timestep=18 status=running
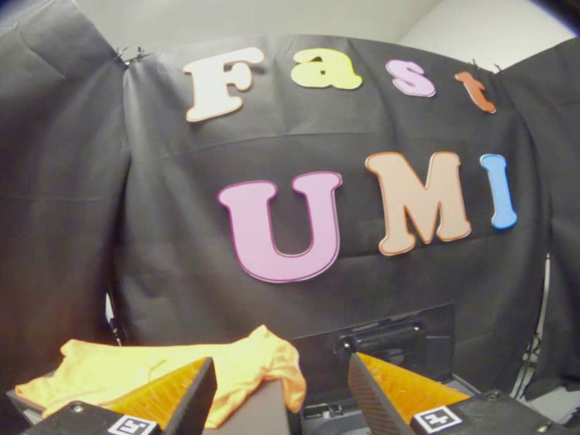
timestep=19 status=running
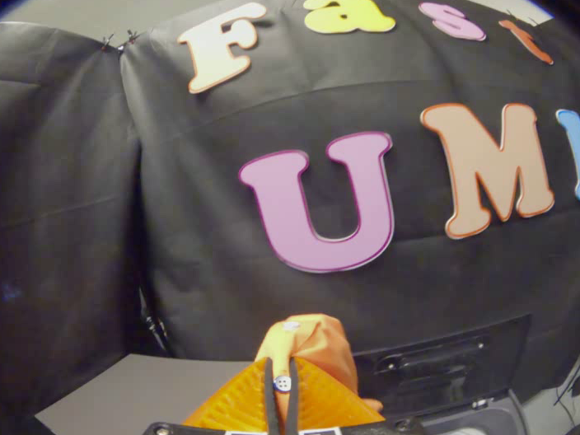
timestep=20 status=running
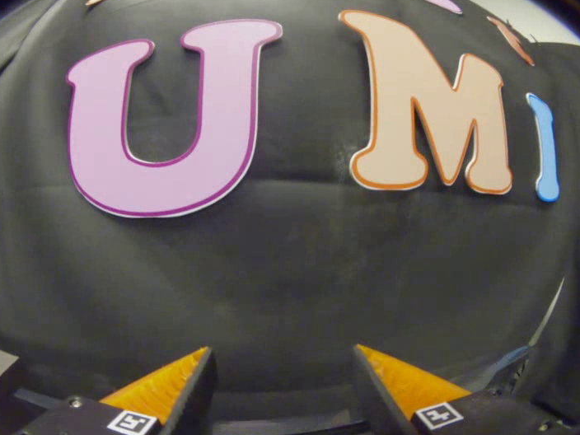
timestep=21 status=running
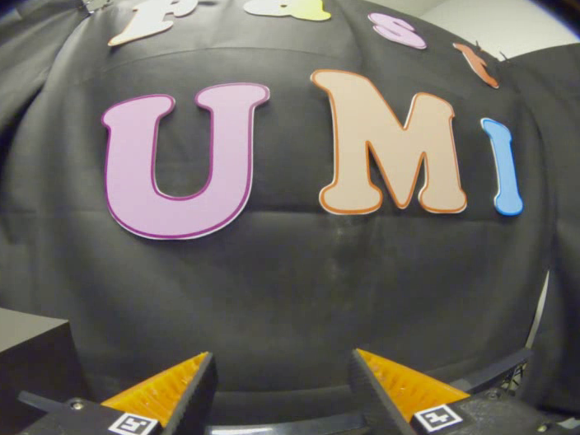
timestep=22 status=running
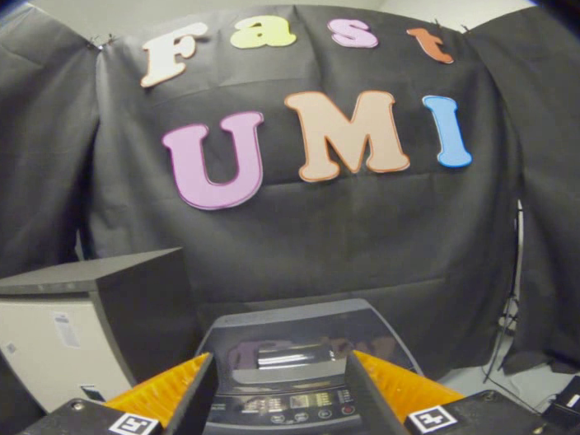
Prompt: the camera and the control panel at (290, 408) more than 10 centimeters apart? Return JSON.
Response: {"value": true}

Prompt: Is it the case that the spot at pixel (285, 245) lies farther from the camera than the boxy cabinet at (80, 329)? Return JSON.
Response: {"value": true}

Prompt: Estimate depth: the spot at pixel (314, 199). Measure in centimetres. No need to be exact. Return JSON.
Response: {"value_cm": 73}

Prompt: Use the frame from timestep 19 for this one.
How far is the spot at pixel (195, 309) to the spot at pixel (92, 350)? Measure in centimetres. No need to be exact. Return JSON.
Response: {"value_cm": 30}

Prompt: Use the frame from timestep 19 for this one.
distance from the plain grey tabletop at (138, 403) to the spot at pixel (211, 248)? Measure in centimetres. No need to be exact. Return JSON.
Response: {"value_cm": 41}

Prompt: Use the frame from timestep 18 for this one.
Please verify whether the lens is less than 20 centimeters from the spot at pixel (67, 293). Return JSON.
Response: {"value": false}

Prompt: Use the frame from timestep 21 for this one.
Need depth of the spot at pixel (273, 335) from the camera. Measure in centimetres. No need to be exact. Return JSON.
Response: {"value_cm": 29}

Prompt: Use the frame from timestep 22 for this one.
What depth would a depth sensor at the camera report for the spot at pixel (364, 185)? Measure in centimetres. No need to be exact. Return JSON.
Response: {"value_cm": 74}

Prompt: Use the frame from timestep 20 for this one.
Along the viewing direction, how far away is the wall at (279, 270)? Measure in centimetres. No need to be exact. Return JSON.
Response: {"value_cm": 30}

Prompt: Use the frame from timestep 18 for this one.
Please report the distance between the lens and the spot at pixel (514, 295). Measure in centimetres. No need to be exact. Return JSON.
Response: {"value_cm": 65}

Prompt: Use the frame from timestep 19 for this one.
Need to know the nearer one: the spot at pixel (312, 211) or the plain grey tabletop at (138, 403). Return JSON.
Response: {"value": "plain grey tabletop at (138, 403)"}

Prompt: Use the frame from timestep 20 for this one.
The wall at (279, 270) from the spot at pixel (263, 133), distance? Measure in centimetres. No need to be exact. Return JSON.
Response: {"value_cm": 17}

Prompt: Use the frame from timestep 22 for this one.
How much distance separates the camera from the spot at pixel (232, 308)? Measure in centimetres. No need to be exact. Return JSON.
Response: {"value_cm": 72}

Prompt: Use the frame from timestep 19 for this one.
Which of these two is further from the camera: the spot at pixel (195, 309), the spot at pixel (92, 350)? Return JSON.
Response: {"value": "spot at pixel (195, 309)"}

